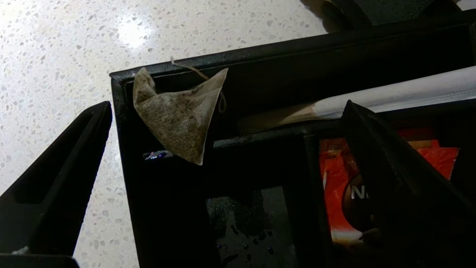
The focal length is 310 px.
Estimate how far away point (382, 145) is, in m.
0.10
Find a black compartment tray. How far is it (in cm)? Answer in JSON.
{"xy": [279, 58], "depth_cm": 13.4}
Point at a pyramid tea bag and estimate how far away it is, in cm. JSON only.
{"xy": [178, 115], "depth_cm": 12.2}
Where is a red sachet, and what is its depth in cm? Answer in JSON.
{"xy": [337, 176], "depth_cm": 15.3}
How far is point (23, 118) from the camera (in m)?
0.23
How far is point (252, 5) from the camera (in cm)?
24.1
